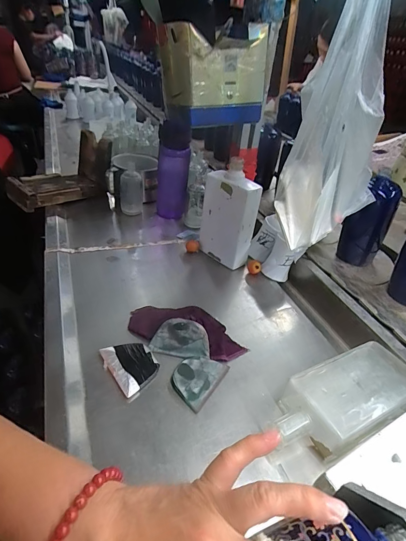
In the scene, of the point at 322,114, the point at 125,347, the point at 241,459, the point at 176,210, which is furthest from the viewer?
the point at 176,210

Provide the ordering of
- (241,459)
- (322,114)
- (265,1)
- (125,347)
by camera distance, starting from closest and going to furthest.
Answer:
(241,459) < (322,114) < (125,347) < (265,1)

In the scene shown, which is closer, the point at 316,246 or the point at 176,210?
the point at 316,246

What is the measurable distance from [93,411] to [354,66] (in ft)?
1.63

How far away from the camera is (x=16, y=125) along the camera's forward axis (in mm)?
2125

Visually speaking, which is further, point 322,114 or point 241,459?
point 322,114

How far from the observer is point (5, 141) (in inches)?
49.68

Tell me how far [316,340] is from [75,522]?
0.44 metres

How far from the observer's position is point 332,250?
0.73 meters

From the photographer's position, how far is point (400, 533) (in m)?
0.22

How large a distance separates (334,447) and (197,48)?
0.56 metres

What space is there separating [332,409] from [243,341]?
0.17 metres

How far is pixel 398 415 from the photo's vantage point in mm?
387

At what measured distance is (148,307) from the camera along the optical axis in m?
0.53

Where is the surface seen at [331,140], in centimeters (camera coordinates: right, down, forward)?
(15.8, -16.0, 40.6)

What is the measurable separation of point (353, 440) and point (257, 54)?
1.808 feet

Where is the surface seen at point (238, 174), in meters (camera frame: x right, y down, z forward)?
(0.064, -0.175, 0.600)

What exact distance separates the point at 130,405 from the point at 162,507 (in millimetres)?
217

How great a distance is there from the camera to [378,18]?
1.170 ft

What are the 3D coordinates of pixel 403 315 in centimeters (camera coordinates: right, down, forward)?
(34.8, 7.8, 57.2)

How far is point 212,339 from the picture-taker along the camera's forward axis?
1.614ft

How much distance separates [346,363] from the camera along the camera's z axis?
441 mm
